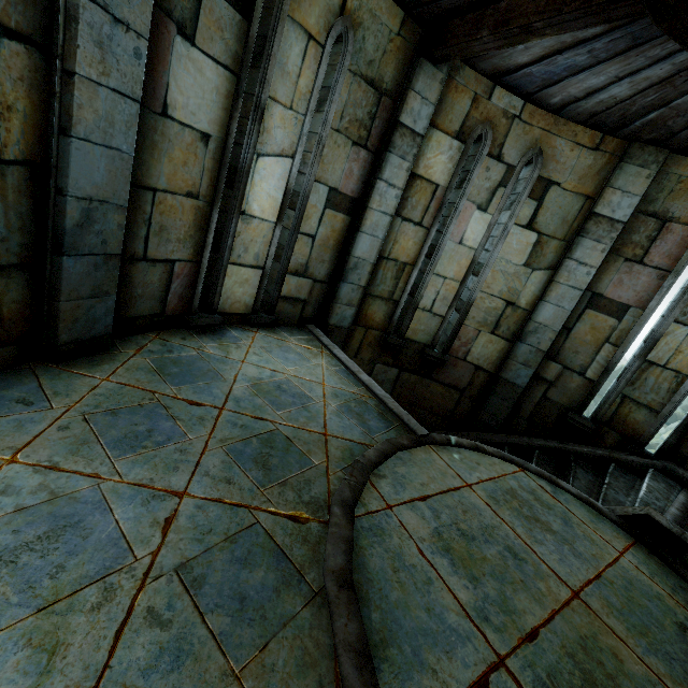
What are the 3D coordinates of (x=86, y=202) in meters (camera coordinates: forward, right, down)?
(2.42, -1.81, -1.00)

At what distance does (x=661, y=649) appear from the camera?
2.28 meters

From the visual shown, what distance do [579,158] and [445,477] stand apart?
17.2 feet

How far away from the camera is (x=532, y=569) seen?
8.30 feet

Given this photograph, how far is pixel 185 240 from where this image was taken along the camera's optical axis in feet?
11.7

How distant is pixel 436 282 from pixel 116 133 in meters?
4.77

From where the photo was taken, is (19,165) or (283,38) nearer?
(19,165)

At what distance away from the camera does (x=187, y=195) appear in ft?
11.0

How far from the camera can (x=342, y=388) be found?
407 centimetres

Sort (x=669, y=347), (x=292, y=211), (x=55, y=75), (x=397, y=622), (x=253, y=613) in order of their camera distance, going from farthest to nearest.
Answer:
(x=669, y=347) → (x=292, y=211) → (x=55, y=75) → (x=397, y=622) → (x=253, y=613)

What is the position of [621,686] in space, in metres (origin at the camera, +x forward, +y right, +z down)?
(1.96, 1.58, 1.95)

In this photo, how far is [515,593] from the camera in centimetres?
228

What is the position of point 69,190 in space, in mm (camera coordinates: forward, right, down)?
(2289, -1828, -1019)

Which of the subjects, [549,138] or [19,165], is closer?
[19,165]

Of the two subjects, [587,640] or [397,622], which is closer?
[397,622]

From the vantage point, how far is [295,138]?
13.1ft

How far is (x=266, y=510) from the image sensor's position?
2.20m

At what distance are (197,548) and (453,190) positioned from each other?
584 cm

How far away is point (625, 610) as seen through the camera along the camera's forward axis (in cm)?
249

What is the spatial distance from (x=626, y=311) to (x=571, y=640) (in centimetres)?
505

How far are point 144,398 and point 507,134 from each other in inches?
232

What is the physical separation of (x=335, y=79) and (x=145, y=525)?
4.66m

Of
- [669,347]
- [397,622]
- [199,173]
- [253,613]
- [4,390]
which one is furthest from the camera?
[669,347]
